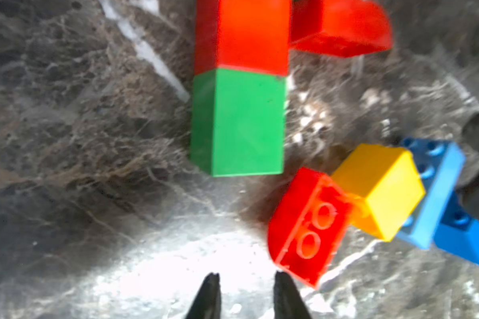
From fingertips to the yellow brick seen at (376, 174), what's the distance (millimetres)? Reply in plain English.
I'd put it at 95mm.
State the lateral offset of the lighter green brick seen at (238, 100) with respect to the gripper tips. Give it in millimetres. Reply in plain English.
Around 2mm left.
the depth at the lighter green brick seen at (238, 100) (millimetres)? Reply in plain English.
Maybe 103mm.
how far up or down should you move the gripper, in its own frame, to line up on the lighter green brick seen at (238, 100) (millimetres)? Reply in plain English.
The lighter green brick seen at (238, 100) is 52mm up.
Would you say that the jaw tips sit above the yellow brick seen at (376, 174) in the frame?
No.
